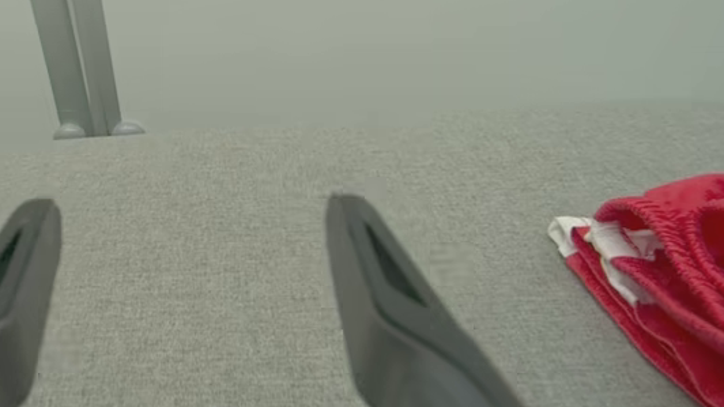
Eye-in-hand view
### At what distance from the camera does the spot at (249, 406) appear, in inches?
9.6 inches

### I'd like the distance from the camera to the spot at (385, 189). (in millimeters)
373 millimeters

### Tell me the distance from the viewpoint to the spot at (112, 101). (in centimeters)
71.5 centimeters

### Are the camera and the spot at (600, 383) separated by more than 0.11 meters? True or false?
true

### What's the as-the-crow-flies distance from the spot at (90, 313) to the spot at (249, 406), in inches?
3.3 inches

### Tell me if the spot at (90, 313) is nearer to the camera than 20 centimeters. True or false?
false

